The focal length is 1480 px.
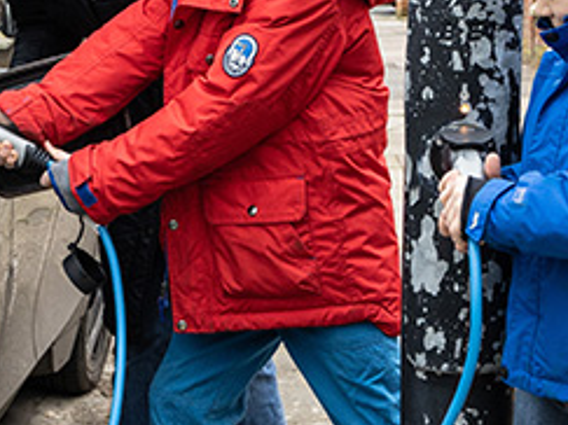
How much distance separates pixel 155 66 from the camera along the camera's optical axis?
2994 mm

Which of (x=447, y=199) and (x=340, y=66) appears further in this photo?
(x=340, y=66)

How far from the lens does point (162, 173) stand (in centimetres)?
268

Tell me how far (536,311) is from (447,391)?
0.29 metres

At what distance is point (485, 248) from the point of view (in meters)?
2.56

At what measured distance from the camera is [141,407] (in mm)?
3435

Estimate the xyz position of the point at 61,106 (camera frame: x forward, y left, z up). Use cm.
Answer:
(294, 44, 21)

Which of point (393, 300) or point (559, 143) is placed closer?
point (559, 143)

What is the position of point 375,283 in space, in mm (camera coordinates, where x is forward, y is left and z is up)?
(2842, -174, -135)

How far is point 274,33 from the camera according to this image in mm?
2648

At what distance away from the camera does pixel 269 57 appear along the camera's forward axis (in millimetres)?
2643

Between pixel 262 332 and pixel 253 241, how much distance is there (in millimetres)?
258

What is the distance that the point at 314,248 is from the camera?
277cm

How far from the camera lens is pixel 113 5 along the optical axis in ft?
10.5

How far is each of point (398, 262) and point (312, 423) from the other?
183 cm

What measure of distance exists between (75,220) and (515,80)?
158 centimetres

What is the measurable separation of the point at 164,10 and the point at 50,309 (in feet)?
3.64

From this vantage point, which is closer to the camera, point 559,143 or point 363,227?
point 559,143

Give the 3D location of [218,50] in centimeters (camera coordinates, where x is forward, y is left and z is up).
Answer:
(268, 12, 30)

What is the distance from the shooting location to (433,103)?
2.58 meters

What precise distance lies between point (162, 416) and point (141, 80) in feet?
2.24
